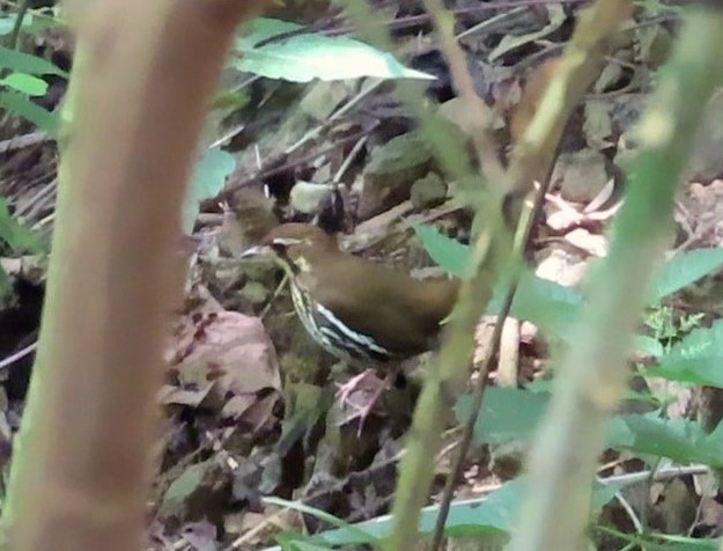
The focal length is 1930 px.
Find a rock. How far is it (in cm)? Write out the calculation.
Pixel: (197, 494)
Edge pixels: (163, 519), (229, 472)
Span in pixels = √((229 - 163)² + (519 - 472)²) = 81 px
Physical span ≈ 6.3 cm
Distance = focal length · physical span / span in pixels = 1930 · 6.3 / 81 = 150.1 cm
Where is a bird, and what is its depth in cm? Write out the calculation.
Pixel: (358, 299)
Edge pixels: (260, 243), (434, 345)
Span in pixels = √((434 - 260)² + (345 - 243)²) = 202 px
Physical span ≈ 16.2 cm
Distance = focal length · physical span / span in pixels = 1930 · 16.2 / 202 = 154.8 cm
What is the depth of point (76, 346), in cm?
65.7
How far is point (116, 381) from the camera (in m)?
0.656
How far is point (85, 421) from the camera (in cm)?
65.7
